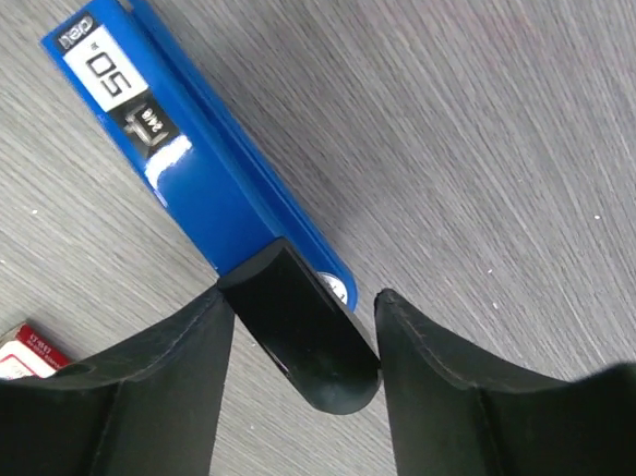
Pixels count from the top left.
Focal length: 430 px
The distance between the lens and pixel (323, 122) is 16.6 centimeters.
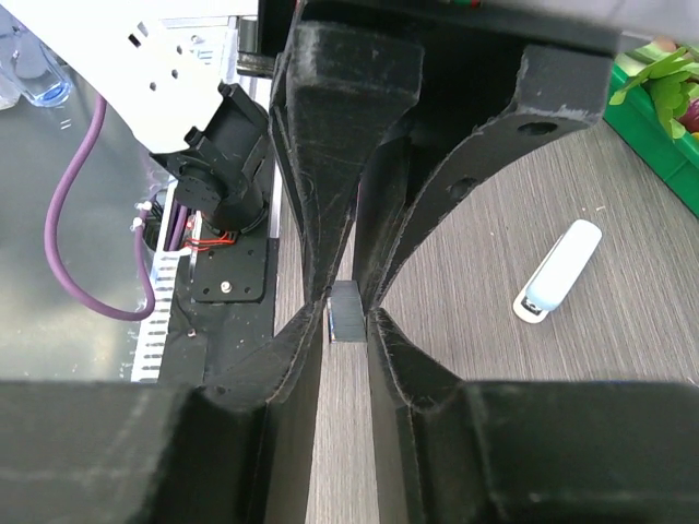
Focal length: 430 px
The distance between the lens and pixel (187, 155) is 31.1 centimeters.
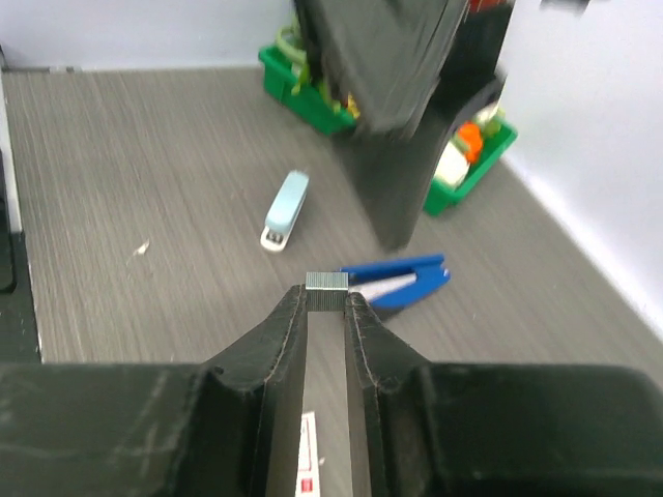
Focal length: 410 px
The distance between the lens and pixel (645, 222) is 56.6 centimeters.
